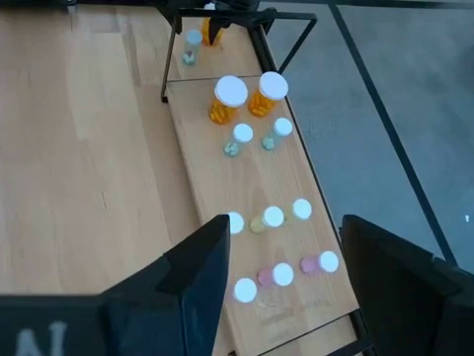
> If the image were rotated 180 degrees, which side of the white cap at (231, 92) would the pink bottle at (317, 263) be on, right or left?
left
> When the pink bottle at (317, 263) is pulled away from the white cap at (231, 92), which side of the pink bottle at (317, 263) goes first, right or left?
right
> Scanning this photo from top to bottom, which of the pink bottle at (317, 263) or the white cap at (231, 92) do you reach last?
the pink bottle
